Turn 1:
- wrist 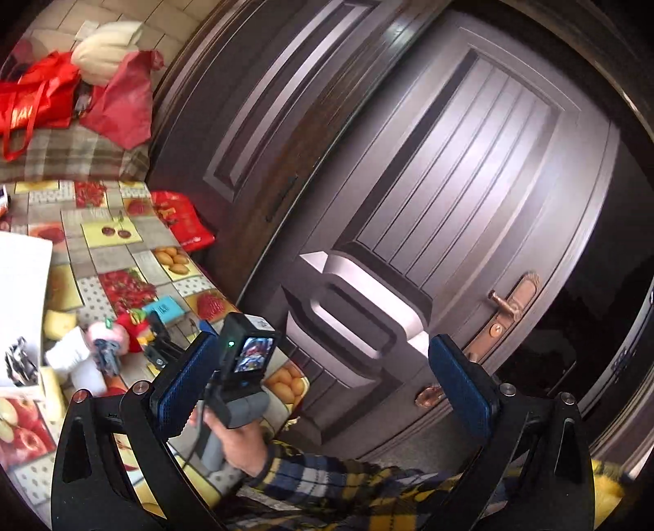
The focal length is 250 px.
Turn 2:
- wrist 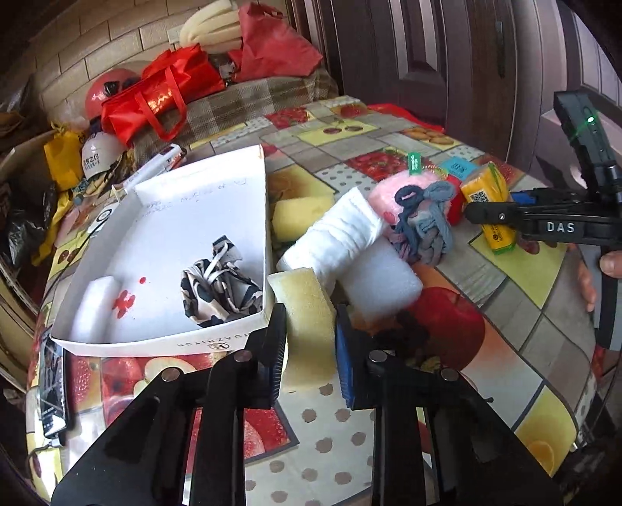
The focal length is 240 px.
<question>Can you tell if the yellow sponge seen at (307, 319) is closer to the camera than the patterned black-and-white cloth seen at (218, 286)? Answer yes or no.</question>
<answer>Yes</answer>
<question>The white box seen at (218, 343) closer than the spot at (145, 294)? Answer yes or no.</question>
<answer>Yes</answer>
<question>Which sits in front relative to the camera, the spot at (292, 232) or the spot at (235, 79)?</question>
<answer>The spot at (292, 232) is nearer.</answer>
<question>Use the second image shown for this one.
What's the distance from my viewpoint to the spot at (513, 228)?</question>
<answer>Around 15.2 cm.</answer>
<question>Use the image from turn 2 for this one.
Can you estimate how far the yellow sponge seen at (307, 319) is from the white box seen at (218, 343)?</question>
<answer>About 7.2 cm apart.</answer>
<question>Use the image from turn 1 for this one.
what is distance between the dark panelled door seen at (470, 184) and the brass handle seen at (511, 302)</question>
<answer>Looks like 35.6 cm.</answer>
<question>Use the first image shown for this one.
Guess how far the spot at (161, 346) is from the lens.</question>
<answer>22.8 cm.</answer>
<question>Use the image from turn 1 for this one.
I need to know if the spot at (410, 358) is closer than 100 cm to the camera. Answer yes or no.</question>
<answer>Yes</answer>
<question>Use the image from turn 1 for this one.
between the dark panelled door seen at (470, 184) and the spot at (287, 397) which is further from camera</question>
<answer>Looks like the dark panelled door seen at (470, 184).</answer>
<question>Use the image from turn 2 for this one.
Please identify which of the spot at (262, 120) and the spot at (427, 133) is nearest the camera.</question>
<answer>the spot at (427, 133)</answer>
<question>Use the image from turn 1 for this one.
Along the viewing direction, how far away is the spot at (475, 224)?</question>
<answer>Close to 59.4 cm.</answer>
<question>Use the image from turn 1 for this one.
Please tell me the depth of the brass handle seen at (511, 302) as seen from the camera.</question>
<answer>About 57.2 cm from the camera.</answer>
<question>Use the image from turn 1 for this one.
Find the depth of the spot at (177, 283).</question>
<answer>Approximately 49.2 cm.</answer>
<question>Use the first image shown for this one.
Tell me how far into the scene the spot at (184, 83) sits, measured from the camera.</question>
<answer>About 66.2 cm from the camera.</answer>
